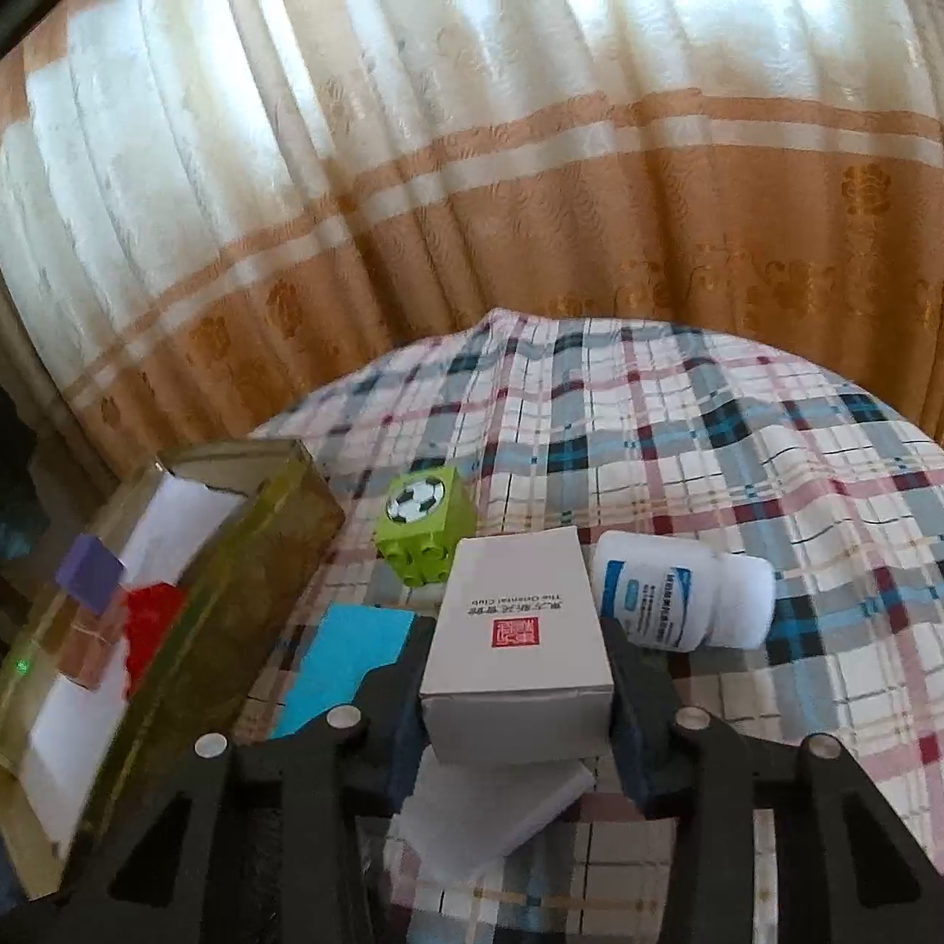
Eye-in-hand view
Input: What's the camera's distance to the cardboard box near 518,675? Round it.
Output: 0.09 m
Input: What width must the gripper clear to close on the cardboard box near 518,675? Round it.
Output: 0.04 m
